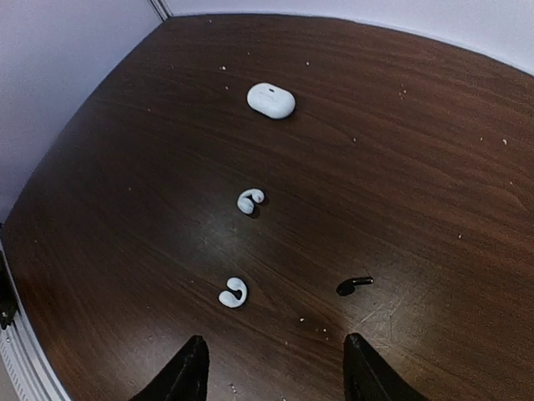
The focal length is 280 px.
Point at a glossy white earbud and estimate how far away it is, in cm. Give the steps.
Pixel: (229, 300)
Opposite edges: (227, 306), (241, 281)
Size in the image = √((241 - 227)² + (306 - 281)²) = 29 px
Real size ≈ 2.6 cm
Depth = focal length × real size / size in the image = 280 × 2.6 / 29 = 25.1 cm
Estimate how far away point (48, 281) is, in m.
0.33
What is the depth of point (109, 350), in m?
0.26
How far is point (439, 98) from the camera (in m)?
0.29
